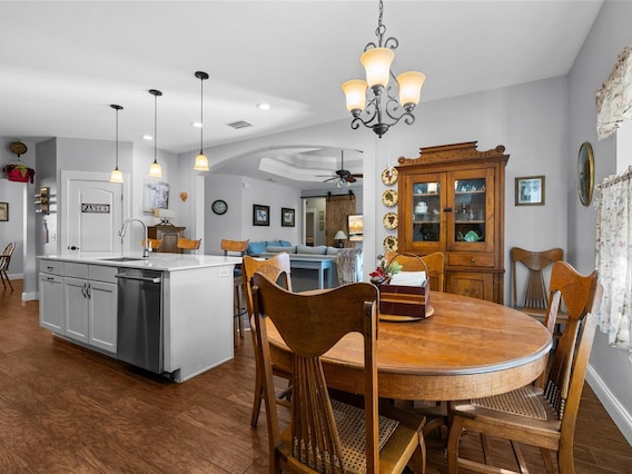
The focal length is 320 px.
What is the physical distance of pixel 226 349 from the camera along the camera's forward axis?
2.93 metres

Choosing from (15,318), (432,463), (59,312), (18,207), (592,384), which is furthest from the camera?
(18,207)

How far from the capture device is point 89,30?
8.28 feet

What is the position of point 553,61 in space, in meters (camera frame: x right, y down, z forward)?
(2.17, -1.60, 2.82)

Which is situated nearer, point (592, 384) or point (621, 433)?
point (621, 433)

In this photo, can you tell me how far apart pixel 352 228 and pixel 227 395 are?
7807mm

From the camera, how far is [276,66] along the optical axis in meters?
3.01

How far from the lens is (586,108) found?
2.54m

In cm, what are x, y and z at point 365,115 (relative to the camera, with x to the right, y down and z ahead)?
(66, -162, 419)

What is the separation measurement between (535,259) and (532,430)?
99.4 inches

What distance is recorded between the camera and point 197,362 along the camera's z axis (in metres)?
2.65

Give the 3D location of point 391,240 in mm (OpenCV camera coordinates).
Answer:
(940, 47, 3914)

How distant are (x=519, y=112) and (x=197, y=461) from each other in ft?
13.2

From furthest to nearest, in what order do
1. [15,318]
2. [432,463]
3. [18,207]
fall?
[18,207] > [15,318] > [432,463]

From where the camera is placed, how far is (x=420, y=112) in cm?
379

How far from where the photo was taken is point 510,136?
10.9 feet

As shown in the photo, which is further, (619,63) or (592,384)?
(592,384)

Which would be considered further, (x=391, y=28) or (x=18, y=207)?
(x=18, y=207)

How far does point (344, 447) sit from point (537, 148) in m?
3.45

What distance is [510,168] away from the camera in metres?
3.30

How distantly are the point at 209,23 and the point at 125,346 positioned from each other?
2.63 meters

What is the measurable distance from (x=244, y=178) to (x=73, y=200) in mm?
3771

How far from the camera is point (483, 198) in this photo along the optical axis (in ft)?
10.00
